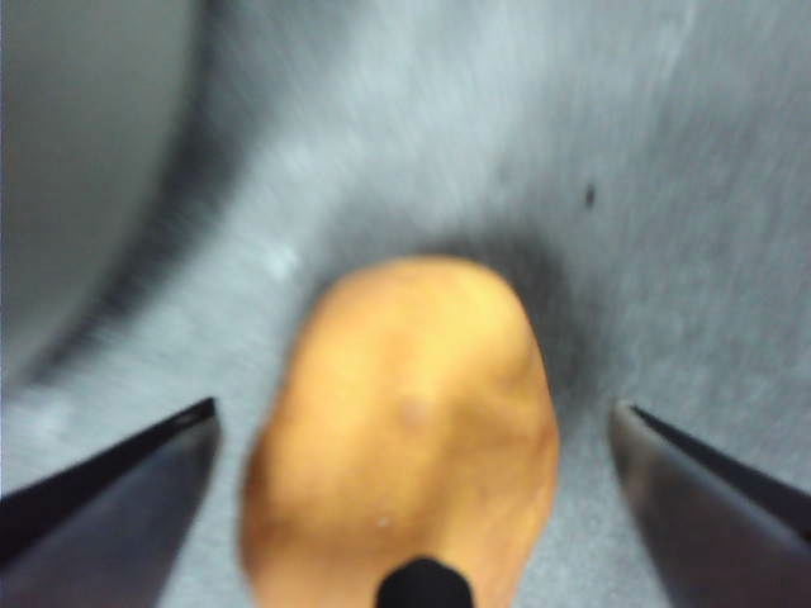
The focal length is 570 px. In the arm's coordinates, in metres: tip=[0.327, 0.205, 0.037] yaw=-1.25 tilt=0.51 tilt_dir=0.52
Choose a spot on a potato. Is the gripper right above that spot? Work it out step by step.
Potato: pixel (407, 430)
Where the gripper would land: (415, 412)
Offset right in the picture ≈ 0.002 m
Offset up in the picture ≈ -0.001 m
Picture right, in the arm's axes = (cos(yaw), sin(yaw)) = (cos(-1.25), sin(-1.25)) = (0.315, -0.949)
Picture up, in the arm's axes = (-sin(yaw), cos(yaw)) = (0.949, 0.315)
Move = offset right × picture right + offset up × picture up = 0.002 × (0.315, -0.949) + (-0.001) × (0.949, 0.315) = (0.000, -0.002) m
Goal = tip + move = (0.327, 0.205) + (0.000, -0.002) = (0.327, 0.203) m
Length of the move = √(0.000² + (-0.002)²) = 0.002 m
Lined up (within 0.02 m)? 0.002 < 0.02, so yes
